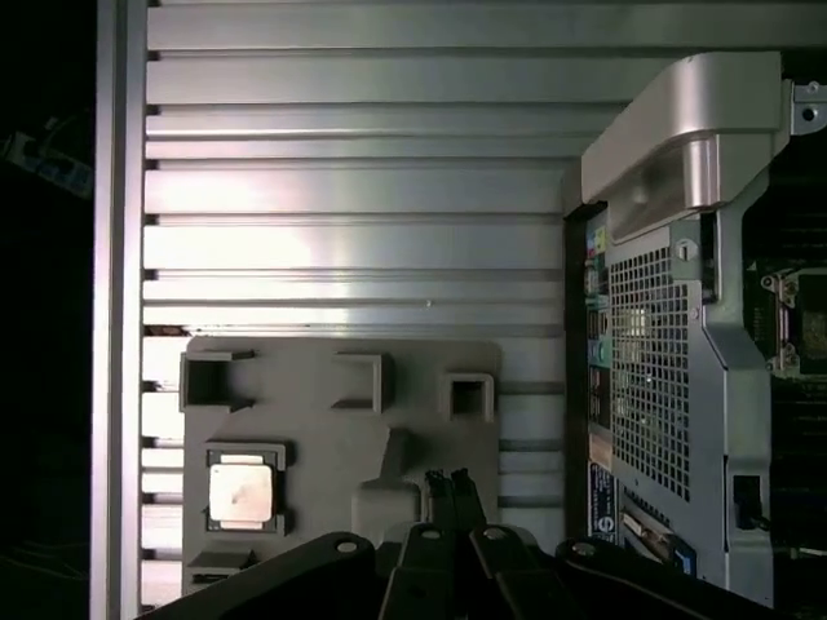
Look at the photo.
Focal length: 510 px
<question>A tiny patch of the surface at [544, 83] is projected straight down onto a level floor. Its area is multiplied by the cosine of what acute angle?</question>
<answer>~0 degrees.</answer>
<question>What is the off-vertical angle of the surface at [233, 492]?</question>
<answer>~87 degrees.</answer>
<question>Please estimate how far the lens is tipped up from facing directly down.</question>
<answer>~3 degrees.</answer>
